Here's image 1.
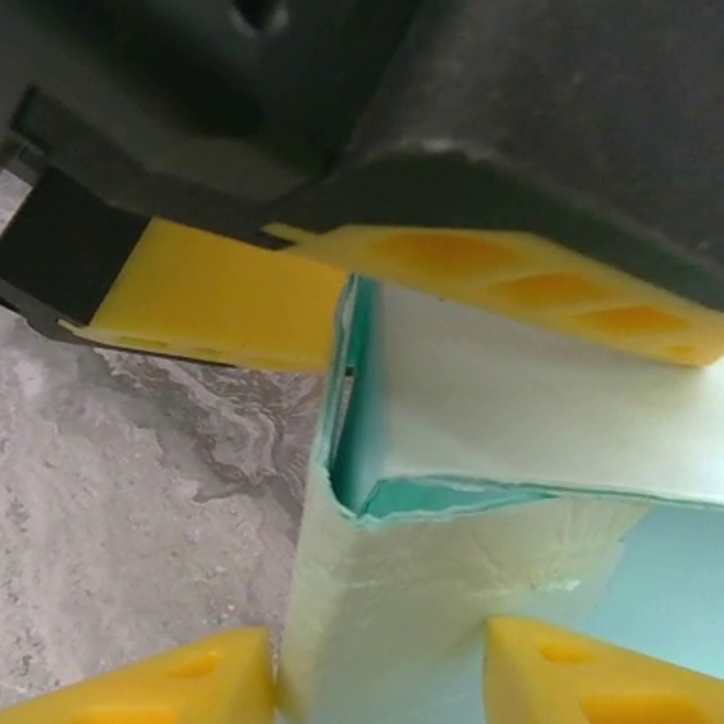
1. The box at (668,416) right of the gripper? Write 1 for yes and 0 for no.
1
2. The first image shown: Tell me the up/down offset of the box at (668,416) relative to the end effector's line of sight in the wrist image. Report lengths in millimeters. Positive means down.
-32
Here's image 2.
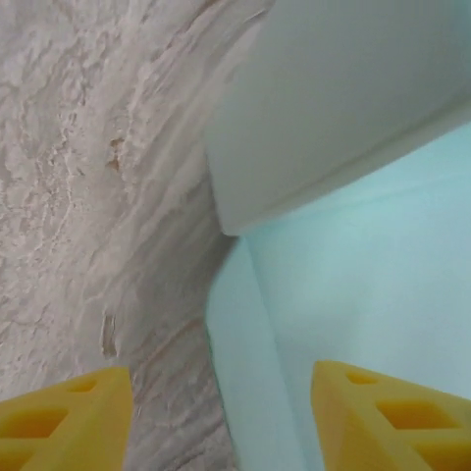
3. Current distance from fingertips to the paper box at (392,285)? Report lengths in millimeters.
139
